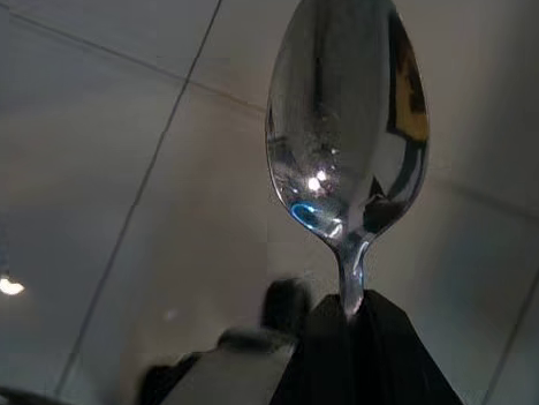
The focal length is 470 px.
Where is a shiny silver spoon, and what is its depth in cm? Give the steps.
Position in the image: (346, 125)
Opposite edges: (267, 151), (426, 151)
Apparent size = 426 − 267 = 159 px
Actual size ≈ 3.8 cm
Distance from the camera = focal length × actual size ÷ apparent size = 470 × 3.8 ÷ 159 = 11.2 cm
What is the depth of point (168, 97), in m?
0.71
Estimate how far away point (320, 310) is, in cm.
9.8
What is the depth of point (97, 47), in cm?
75.4
